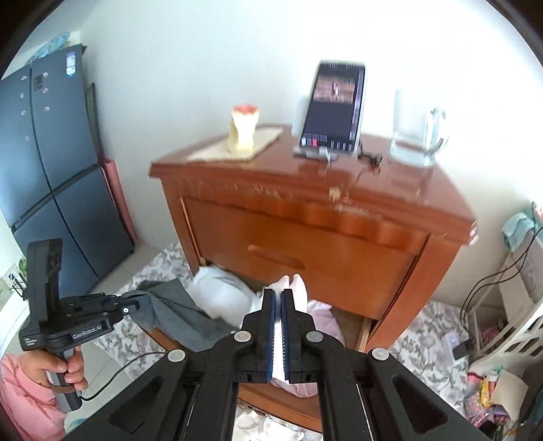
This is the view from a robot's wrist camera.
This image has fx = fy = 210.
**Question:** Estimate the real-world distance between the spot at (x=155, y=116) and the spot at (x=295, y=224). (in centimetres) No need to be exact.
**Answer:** Close to 95 cm.

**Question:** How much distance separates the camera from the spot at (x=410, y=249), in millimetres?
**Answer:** Its depth is about 204 mm.

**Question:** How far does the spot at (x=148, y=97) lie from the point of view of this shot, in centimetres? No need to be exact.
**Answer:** 77 cm or so.

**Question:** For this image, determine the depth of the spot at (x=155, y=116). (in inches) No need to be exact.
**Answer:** It's about 32 in away.

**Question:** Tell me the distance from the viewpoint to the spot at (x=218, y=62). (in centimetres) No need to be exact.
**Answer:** The depth is 56 cm.

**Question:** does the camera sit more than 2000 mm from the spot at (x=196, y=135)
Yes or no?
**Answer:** no

